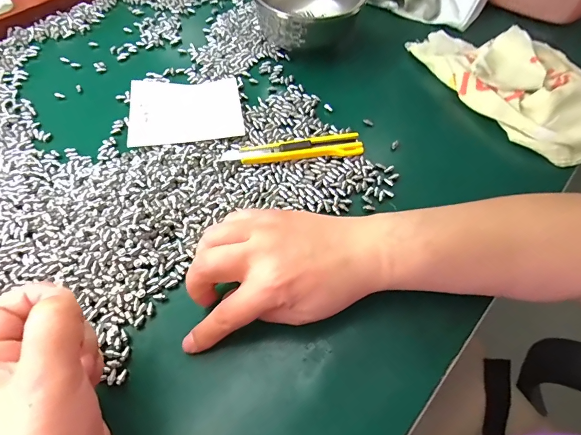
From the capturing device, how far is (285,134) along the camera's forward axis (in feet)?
1.174

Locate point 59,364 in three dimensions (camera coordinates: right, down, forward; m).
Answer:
(-0.101, 0.064, 0.150)

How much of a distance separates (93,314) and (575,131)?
463 millimetres

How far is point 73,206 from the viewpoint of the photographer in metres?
0.288

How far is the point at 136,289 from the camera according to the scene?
262mm

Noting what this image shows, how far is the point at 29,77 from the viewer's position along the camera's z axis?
15.04 inches

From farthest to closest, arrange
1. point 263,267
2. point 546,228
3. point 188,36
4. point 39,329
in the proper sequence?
point 188,36
point 546,228
point 263,267
point 39,329

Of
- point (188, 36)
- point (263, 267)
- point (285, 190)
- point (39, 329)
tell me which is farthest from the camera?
point (188, 36)

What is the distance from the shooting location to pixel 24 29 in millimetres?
413

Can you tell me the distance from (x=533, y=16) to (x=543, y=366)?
1.463 ft

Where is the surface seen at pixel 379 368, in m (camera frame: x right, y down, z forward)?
(0.059, 0.102, 0.249)

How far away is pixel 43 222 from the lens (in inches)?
11.13

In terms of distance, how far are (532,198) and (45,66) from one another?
49.7cm

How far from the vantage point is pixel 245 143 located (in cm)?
35.0

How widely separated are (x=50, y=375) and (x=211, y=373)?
0.113 metres

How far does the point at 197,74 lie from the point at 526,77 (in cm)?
34.1

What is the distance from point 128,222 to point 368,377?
21.0 cm

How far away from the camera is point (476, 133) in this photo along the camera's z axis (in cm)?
40.9

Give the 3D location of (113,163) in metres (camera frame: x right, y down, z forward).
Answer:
(-0.162, -0.049, 0.318)

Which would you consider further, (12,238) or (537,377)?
(537,377)

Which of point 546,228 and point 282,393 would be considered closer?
point 282,393

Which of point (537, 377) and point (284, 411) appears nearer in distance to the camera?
point (284, 411)

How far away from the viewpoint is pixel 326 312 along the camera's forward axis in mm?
239
